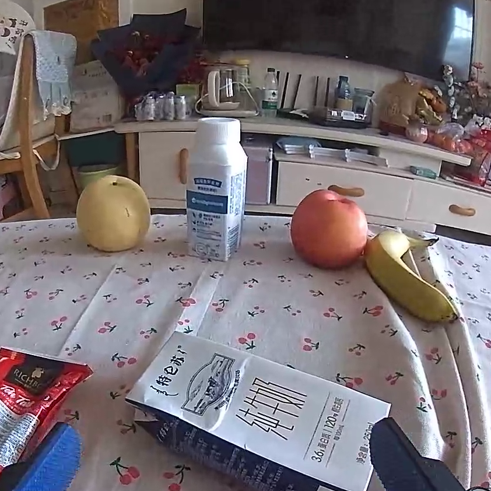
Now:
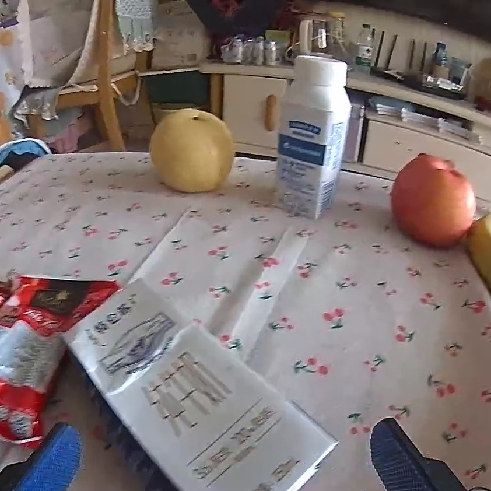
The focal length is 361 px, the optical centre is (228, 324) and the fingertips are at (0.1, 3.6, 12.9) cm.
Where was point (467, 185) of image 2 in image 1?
[357, 210]
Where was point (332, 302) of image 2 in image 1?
[244, 328]
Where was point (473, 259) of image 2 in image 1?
[371, 273]
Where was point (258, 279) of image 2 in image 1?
[179, 317]
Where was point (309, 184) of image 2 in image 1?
[217, 231]
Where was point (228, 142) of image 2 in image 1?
[144, 204]
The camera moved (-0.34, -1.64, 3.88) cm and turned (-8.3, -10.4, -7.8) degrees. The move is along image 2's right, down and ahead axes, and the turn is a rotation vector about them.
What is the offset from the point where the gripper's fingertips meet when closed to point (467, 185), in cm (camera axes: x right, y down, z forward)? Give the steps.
Match in image 1: (357, 210)
Lens distortion: too large to triangulate
Depth ≈ 23.0 cm
Right of the camera ≈ 19.5 cm
Down from the camera ≈ -11.3 cm
From the fingertips = (right, down, depth) − fingertips = (19.5, -11.3, 23.0) − (0.1, 3.6, 12.9) = (19.4, -14.9, 10.1) cm
Is that point where the fingertips would close? no
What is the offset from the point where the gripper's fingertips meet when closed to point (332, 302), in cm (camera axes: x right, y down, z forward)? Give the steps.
Match in image 1: (244, 328)
Lens distortion: small
With the camera's turn undone = (244, 328) rotated by (8.3, 10.4, 7.8) degrees = (314, 282)
Parallax in y = 282 − 302 = -20 px
Pixels from centre = 282 − 324 = -42 px
Depth = (focal length × move down − pixels from centre × move ahead) / parallax = (361 × (-1.64) − (-42) × 3.88) / (-20) = (-592.04 − (-162.96)) / (-20) = -429.08 / (-20) = 21.5 cm
Right of the camera ≈ 6.4 cm
Down from the camera ≈ -1.4 cm
From the fingertips = (right, down, depth) − fingertips = (6.4, -1.4, 21.5) − (0.1, 3.6, 12.9) = (6.3, -5.0, 8.6) cm
Is that point where the fingertips would close? no
